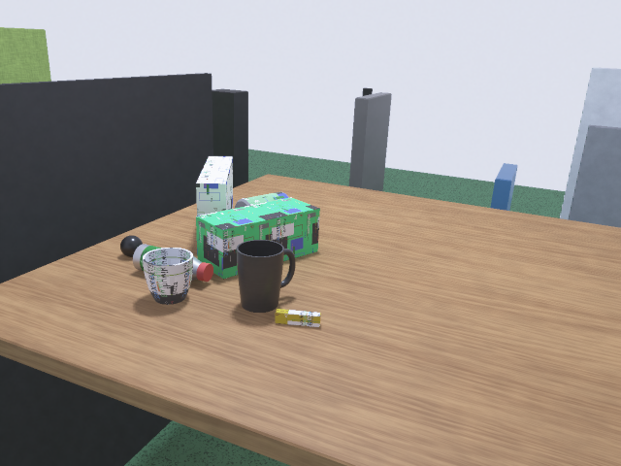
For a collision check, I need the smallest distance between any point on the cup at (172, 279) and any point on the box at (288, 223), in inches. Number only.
2.6
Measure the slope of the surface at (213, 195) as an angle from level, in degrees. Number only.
90
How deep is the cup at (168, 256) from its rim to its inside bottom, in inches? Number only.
2.6
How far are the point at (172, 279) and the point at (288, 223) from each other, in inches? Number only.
10.2
